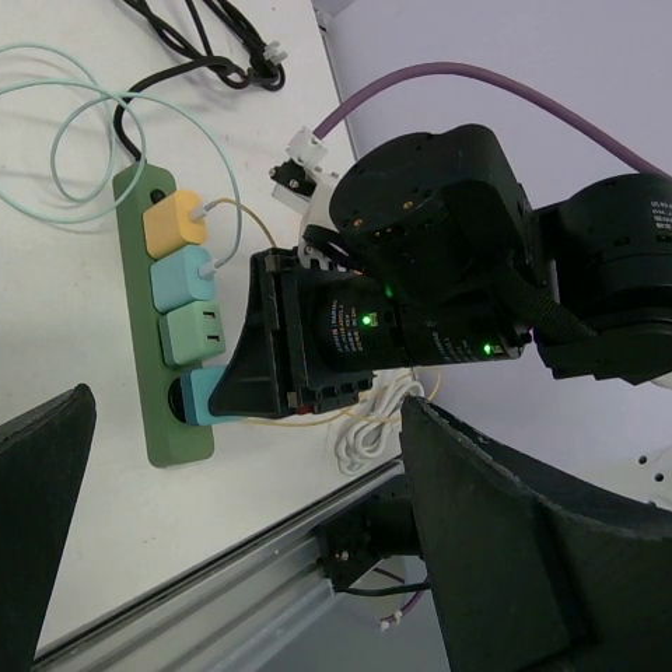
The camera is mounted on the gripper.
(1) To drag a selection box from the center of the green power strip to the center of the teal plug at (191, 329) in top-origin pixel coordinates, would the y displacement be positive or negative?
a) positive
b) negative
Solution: b)
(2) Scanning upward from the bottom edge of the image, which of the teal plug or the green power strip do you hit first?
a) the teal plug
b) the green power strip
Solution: b)
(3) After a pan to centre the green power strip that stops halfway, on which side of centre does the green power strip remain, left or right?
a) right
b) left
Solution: b)
